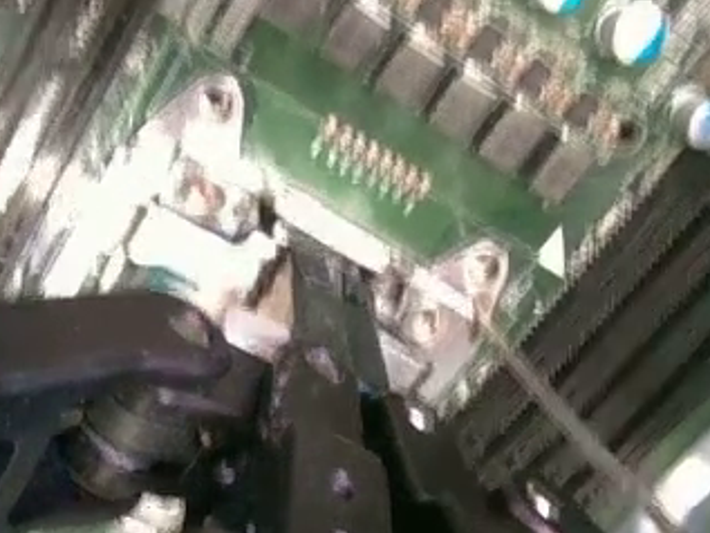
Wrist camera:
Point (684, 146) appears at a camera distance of 16.0 cm.
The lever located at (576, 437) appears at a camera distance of 18.2 cm.
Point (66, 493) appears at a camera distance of 10.0 cm.
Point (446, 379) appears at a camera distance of 17.4 cm.
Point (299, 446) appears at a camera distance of 9.2 cm.
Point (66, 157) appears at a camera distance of 14.7 cm.
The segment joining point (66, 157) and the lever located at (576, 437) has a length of 11.2 cm.
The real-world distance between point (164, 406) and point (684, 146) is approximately 10.3 cm.
